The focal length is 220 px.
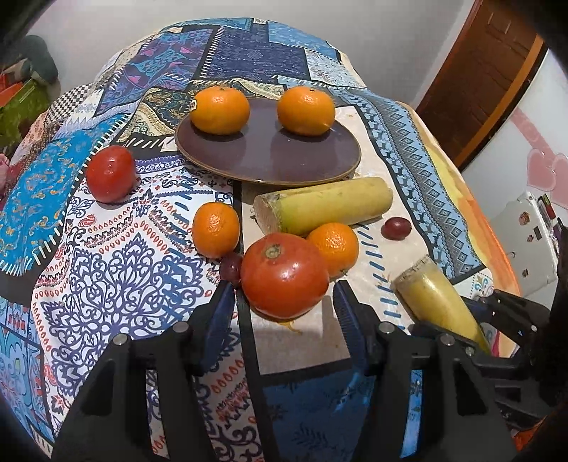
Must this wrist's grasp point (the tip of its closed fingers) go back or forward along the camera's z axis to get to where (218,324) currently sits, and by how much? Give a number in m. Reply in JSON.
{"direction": "back", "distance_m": 0.045}

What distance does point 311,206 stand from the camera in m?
0.141

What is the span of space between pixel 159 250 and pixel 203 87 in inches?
11.43

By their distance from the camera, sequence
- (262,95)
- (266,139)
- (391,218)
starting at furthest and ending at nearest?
(262,95), (266,139), (391,218)

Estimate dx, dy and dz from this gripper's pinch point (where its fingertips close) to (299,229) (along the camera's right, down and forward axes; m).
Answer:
(0.010, -0.035, 0.008)

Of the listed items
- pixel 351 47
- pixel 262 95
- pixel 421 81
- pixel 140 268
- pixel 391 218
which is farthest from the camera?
pixel 421 81

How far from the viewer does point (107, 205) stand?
0.462ft

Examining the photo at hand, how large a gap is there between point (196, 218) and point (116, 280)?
0.231 feet

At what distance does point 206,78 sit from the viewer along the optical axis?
0.964 feet

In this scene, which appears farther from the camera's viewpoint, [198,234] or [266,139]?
[266,139]

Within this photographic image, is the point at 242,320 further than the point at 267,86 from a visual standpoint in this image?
No

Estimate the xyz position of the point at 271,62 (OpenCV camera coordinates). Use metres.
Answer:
(-0.028, -0.339, 0.347)

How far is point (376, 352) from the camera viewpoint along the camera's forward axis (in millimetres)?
65

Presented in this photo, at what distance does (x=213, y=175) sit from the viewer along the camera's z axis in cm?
17.6

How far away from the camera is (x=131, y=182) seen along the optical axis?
14.8cm

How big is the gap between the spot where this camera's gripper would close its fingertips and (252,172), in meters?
0.097

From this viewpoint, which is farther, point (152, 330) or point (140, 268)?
point (140, 268)

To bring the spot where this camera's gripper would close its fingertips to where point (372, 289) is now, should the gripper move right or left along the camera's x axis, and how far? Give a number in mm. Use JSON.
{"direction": "right", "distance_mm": 64}

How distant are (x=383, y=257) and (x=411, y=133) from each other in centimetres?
21.1

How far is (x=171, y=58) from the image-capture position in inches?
11.42

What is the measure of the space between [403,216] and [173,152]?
9.36 inches

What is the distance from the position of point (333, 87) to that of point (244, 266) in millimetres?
404

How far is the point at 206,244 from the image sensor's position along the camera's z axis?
0.399ft

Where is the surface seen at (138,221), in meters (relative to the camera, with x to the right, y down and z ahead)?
(-0.111, -0.006, 0.139)

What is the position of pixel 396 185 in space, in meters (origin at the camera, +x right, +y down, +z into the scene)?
(0.124, -0.049, 0.217)

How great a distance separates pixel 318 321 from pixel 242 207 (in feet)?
0.323

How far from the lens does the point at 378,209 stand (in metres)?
0.166
